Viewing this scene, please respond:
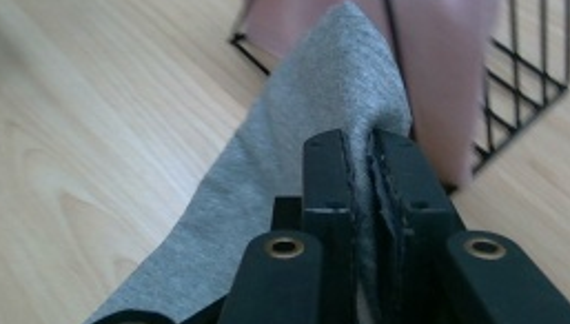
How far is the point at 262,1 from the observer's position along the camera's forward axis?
29.4 cm

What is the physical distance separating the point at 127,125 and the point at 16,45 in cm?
11.9

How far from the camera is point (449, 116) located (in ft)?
0.782

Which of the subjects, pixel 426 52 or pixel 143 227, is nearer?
pixel 426 52

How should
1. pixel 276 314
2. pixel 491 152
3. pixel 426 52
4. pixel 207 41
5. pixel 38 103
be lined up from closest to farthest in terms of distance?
1. pixel 276 314
2. pixel 426 52
3. pixel 491 152
4. pixel 38 103
5. pixel 207 41

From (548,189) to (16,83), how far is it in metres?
0.355

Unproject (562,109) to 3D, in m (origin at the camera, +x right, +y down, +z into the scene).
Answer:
(0.194, -0.036, 0.322)

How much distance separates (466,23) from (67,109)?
254mm

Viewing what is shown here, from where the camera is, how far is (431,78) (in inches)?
8.70

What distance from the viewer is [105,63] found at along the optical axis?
1.139 ft

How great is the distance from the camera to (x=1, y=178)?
0.963 ft

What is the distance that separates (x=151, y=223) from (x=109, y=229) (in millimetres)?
23

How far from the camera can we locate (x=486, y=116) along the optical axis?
1.039 feet

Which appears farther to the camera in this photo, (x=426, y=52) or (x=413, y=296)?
(x=426, y=52)

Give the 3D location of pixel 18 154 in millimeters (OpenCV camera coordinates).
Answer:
(-161, -5, 304)

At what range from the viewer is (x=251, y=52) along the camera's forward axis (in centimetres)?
35.2

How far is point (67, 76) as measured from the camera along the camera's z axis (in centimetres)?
34.0

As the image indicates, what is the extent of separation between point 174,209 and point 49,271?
0.228 feet

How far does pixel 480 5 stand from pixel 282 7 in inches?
4.92

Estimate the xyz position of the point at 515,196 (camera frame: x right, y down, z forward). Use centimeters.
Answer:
(14.0, 2.1, 28.4)

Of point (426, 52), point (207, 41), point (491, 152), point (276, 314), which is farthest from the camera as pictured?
point (207, 41)

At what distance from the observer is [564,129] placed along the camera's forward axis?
312 millimetres

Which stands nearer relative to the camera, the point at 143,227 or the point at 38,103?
the point at 143,227
